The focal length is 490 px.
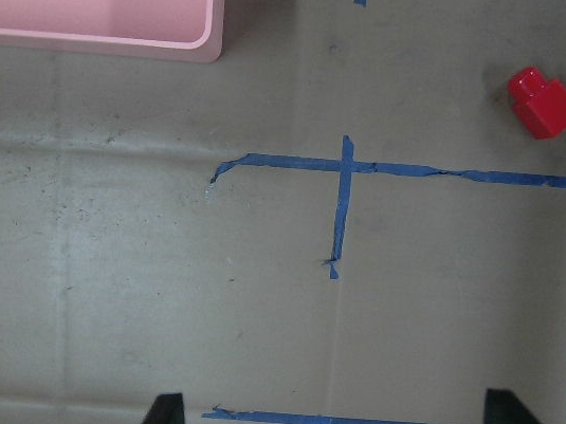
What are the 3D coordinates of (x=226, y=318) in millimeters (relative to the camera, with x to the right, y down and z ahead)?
(-51, 98, 451)

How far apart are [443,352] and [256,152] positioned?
0.25 m

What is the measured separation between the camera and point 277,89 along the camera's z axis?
0.43 m

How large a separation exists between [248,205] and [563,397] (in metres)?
0.35

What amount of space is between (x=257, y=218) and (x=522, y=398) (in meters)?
0.30

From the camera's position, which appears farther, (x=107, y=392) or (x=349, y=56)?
(x=107, y=392)

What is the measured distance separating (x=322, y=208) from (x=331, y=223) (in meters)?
0.02

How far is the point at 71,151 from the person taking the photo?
1.435ft

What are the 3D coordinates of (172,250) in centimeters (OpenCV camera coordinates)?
(-9.9, 3.4, 44.5)

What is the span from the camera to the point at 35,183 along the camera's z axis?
441 millimetres

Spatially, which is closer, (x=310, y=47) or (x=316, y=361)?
(x=310, y=47)

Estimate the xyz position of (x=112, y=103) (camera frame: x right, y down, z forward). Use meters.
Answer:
(-0.147, -0.094, 0.432)

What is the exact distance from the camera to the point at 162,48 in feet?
1.07

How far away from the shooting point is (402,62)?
422 mm

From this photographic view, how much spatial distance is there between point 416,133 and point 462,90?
5.4 centimetres

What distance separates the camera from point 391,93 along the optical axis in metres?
0.42

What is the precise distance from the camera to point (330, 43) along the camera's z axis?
421 millimetres

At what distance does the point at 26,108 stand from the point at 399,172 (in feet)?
1.08

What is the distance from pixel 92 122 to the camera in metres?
0.43

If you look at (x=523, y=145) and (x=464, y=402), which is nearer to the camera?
(x=523, y=145)

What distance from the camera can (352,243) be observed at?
441mm
